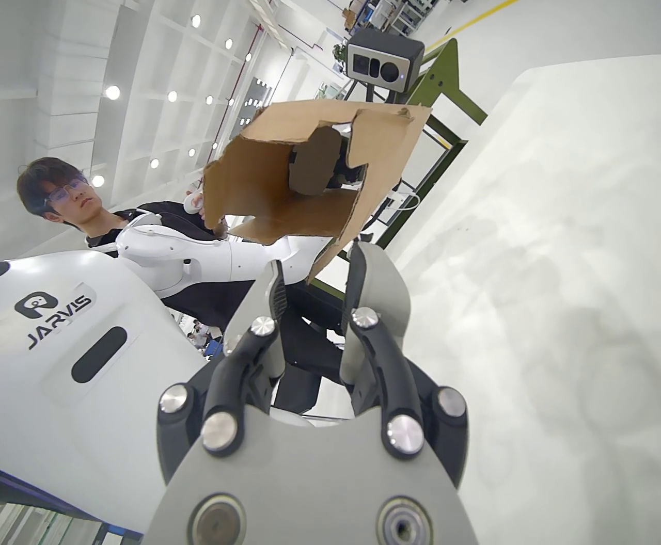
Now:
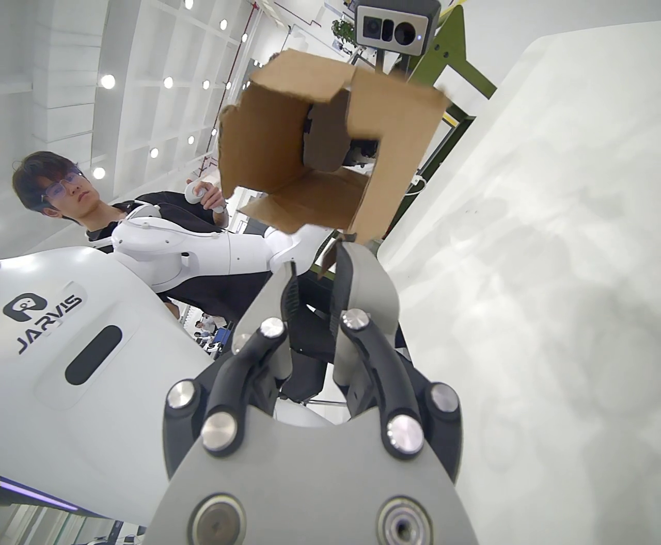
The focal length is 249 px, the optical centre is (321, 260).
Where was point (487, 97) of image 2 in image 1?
[479, 123]
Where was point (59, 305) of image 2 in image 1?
[69, 305]
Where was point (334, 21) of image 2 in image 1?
[335, 46]
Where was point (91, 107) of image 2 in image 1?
[94, 116]
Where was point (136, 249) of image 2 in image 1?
[141, 255]
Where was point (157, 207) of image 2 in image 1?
[158, 216]
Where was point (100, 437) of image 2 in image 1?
[101, 435]
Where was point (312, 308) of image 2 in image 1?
[307, 321]
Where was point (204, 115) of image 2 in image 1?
[206, 129]
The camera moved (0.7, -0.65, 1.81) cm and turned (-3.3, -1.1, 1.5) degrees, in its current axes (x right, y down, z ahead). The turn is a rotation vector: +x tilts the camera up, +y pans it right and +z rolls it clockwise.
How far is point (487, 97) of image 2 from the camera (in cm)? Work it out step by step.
In image 1: (479, 123)
Lens distortion: too large to triangulate
Depth by eye: about 55.8 cm
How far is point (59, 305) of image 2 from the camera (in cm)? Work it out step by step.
In image 1: (69, 305)
Lens distortion: too large to triangulate
Depth by eye: about 23.5 cm
